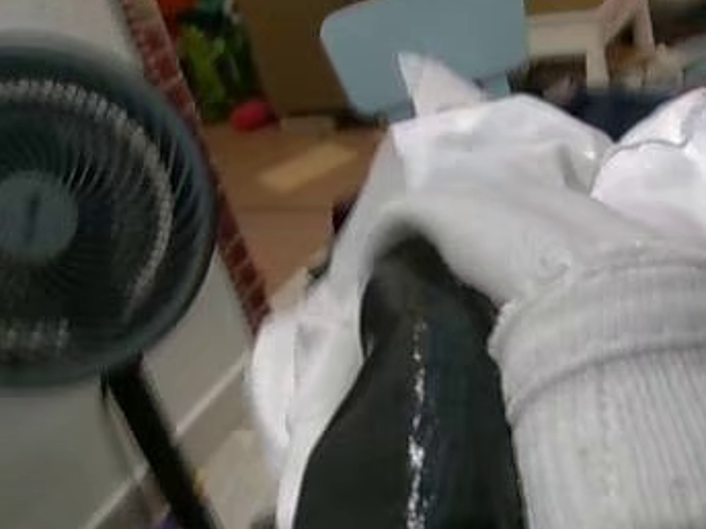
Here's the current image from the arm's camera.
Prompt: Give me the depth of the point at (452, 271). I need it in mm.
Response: approximately 76 millimeters

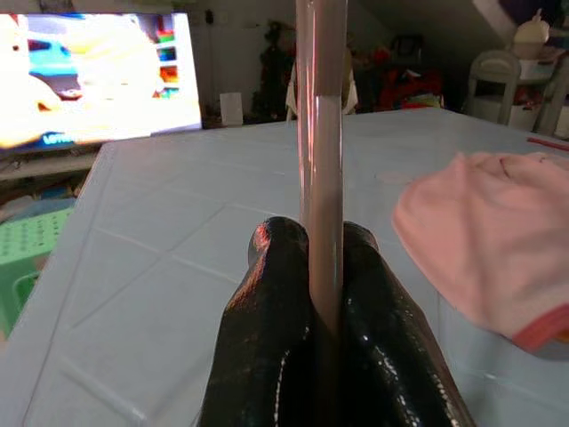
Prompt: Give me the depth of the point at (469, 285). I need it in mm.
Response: approximately 232 millimeters

